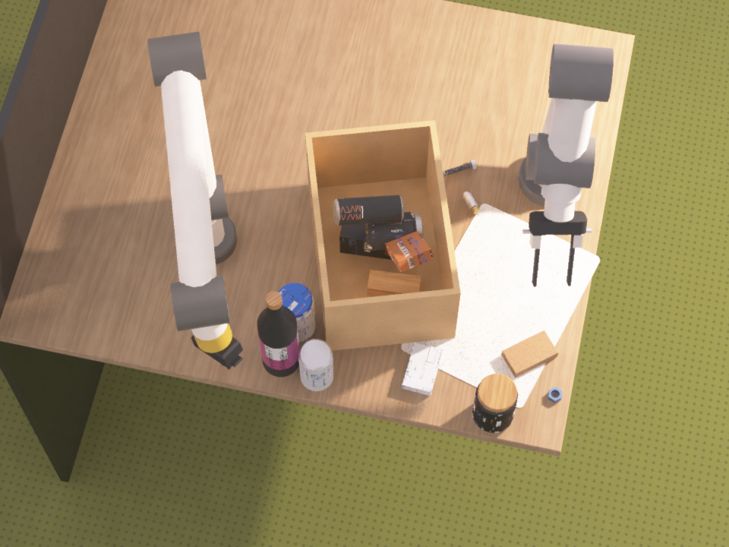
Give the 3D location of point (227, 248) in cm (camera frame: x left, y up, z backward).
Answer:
(28.0, 5.0, -342.0)

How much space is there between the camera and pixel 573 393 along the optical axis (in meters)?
4.333

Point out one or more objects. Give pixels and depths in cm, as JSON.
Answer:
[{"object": "bottle", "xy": [278, 337], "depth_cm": 316.4}, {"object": "plug", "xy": [471, 202], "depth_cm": 348.1}]

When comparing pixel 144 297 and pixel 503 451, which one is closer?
pixel 144 297

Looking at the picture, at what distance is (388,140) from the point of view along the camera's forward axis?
3.360 m

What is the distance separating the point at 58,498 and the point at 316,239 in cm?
131.1

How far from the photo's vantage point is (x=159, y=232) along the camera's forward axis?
3.474 m

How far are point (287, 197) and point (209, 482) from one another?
3.363 feet

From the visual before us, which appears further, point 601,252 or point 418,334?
point 601,252

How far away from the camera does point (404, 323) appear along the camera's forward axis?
3275 mm

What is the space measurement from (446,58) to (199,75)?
0.822 metres

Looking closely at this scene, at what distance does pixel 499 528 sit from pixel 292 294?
1194 millimetres

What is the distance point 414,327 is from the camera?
330.2cm

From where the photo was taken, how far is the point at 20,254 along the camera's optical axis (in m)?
3.444

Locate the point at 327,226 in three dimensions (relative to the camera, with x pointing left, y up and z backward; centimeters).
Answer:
(7.6, 9.9, -347.5)

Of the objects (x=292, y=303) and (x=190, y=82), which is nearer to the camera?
(x=190, y=82)

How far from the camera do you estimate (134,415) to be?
4308 millimetres

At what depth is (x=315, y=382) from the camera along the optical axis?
10.757 feet
